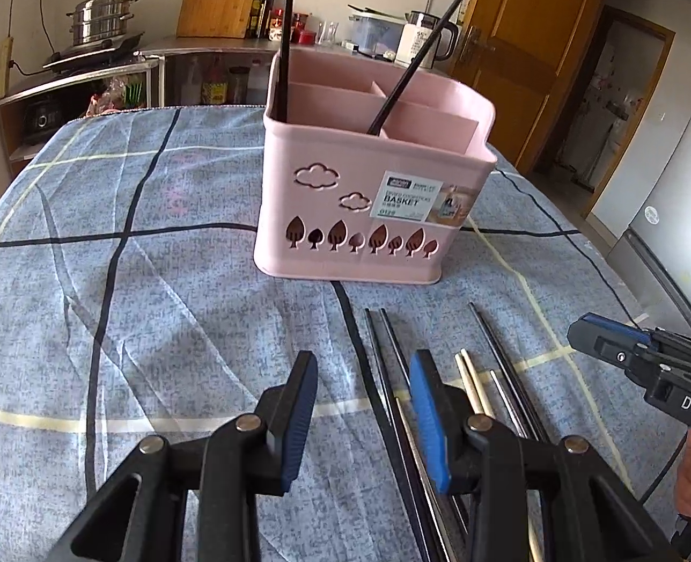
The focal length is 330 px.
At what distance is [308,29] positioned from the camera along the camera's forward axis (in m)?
1.137

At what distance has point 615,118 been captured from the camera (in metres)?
2.488

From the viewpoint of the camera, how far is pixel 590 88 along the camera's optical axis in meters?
2.198

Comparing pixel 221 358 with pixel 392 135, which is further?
pixel 392 135

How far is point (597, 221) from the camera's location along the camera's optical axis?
7.194 feet

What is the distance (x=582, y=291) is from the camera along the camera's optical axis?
11.12 inches

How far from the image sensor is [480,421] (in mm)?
76

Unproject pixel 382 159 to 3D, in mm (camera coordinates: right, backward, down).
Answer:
(20, -173, -67)

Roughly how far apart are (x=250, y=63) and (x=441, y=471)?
149.1 centimetres

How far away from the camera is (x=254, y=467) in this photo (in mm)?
66

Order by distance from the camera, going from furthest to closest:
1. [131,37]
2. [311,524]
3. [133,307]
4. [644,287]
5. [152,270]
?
[131,37]
[644,287]
[152,270]
[133,307]
[311,524]

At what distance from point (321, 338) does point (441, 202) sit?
0.113m

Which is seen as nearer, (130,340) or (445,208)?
(130,340)

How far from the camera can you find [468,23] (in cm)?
97.7

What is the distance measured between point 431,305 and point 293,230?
0.110 m

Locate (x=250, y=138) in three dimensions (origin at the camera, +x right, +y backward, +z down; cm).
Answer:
(-11.6, -36.1, -17.0)

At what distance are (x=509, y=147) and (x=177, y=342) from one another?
5.983ft

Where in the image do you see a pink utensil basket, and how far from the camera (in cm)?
(366, 206), 19.7 cm

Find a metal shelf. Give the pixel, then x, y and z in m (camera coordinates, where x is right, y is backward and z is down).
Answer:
(189, 50), at (-0.507, -0.773, -0.724)
